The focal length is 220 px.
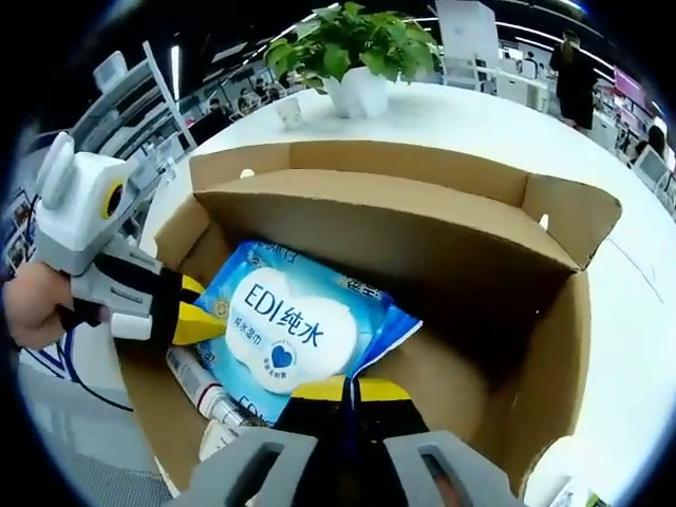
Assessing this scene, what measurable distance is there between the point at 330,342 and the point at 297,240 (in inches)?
2.94

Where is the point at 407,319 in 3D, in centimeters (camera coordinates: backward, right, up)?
(-11.7, 3.2, -2.6)

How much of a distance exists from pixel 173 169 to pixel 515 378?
3.699 ft

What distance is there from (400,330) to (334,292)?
0.172ft

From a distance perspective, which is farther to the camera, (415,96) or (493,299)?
(415,96)

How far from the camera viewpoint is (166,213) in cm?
44.1

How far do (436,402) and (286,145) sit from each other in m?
0.331

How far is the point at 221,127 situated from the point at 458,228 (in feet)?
8.745

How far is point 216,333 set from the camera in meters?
0.151

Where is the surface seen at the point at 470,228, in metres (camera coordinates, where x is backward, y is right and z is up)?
(-0.080, 0.050, 0.017)

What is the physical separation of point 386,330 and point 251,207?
4.88 inches

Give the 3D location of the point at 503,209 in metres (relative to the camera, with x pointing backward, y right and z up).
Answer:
(-0.140, 0.121, 0.048)

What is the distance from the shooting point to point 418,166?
0.212 metres

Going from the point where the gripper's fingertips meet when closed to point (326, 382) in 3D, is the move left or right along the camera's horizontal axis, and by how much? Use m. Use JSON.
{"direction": "left", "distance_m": 0.021}

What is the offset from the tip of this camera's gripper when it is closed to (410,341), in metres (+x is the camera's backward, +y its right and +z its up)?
(-0.016, 0.031, 0.007)

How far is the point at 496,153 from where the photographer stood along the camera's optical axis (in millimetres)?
258

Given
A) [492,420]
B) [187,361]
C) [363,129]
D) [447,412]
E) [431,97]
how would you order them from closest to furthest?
[492,420] → [447,412] → [187,361] → [363,129] → [431,97]

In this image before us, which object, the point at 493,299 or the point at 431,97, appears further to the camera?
the point at 431,97

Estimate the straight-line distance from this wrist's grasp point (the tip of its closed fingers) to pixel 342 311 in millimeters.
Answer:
35

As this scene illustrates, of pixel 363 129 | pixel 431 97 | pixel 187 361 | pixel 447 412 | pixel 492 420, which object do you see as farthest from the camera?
pixel 431 97

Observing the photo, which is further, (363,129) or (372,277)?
(363,129)

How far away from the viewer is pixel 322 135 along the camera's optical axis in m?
0.410

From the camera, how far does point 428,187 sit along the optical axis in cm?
18.9

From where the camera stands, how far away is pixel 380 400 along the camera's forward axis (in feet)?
0.254

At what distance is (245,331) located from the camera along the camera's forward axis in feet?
0.481

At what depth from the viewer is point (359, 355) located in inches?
4.84

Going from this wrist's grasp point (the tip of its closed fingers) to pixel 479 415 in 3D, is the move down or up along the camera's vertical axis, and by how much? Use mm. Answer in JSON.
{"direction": "down", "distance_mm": 35}
